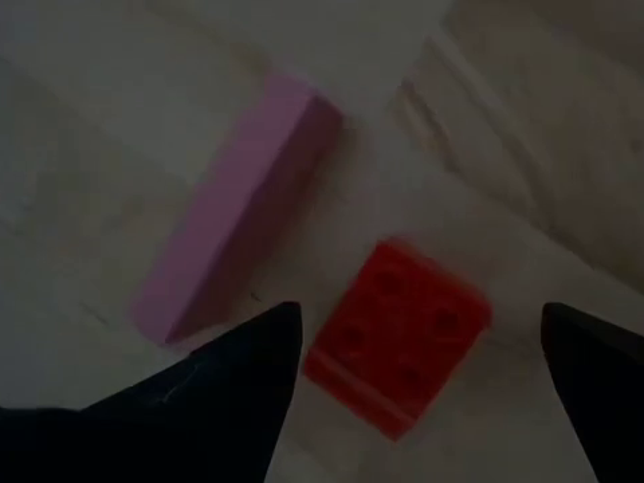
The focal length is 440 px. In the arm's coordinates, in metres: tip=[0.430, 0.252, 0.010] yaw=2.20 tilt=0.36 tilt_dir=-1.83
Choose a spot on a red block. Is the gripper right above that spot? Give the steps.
Red block: at (400, 336)
Where the gripper would land: (425, 317)
Error right in the image ≈ -0.007 m
Error up in the image ≈ -0.004 m
Image right, in the arm's axes = (cos(yaw), sin(yaw)) = (cos(2.20), sin(2.20)) = (-0.589, 0.808)
Image up, in the arm's axes = (-sin(yaw), cos(yaw)) = (-0.808, -0.589)
Move = error right × image right + error up × image up = -0.007 × (-0.589, 0.808) + (-0.004) × (-0.808, -0.589) = (0.007, -0.003) m
New position = tip + move = (0.430, 0.252) + (0.007, -0.003) = (0.437, 0.249) m
Length of the move = √(0.007² + (-0.003)²) = 0.008 m
Lined up (within 0.02 m)? 0.008 < 0.02, so yes
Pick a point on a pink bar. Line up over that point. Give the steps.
Pink bar: at (235, 222)
Where the gripper would land: (425, 317)
Error right in the image ≈ -0.047 m
Error up in the image ≈ 0.023 m
Image right, in the arm's axes = (cos(yaw), sin(yaw)) = (cos(2.20), sin(2.20)) = (-0.589, 0.808)
Image up, in the arm's axes = (-sin(yaw), cos(yaw)) = (-0.808, -0.589)
Move = error right × image right + error up × image up = -0.047 × (-0.589, 0.808) + 0.023 × (-0.808, -0.589) = (0.009, -0.052) m
New position = tip + move = (0.430, 0.252) + (0.009, -0.052) = (0.439, 0.200) m
Length of the move = √(0.009² + (-0.052)²) = 0.053 m
Lined up before the move (within 0.02 m)? 0.053 ≥ 0.02, so no
